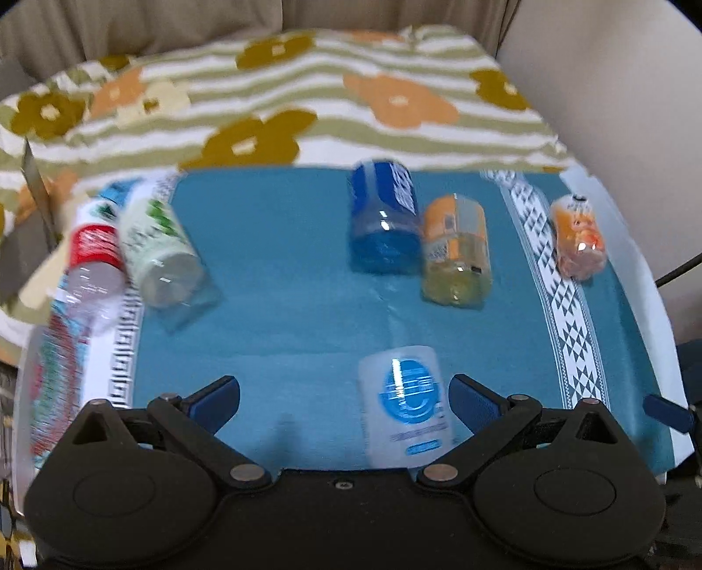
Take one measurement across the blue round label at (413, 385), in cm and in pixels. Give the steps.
Physical size ~ 3.7 cm
Endpoints: (400, 421), (421, 364)
Size in the image = sqrt((421 - 400)**2 + (421 - 364)**2) = 61 px
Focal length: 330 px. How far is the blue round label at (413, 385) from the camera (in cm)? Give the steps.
Distance = focal length * physical size / size in the image = 330 * 3.7 / 61 = 20.0 cm
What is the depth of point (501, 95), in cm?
72.8
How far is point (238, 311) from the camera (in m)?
0.270
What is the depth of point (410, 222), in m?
0.244
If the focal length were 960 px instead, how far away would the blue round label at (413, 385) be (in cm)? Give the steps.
Distance = focal length * physical size / size in the image = 960 * 3.7 / 61 = 58.2 cm
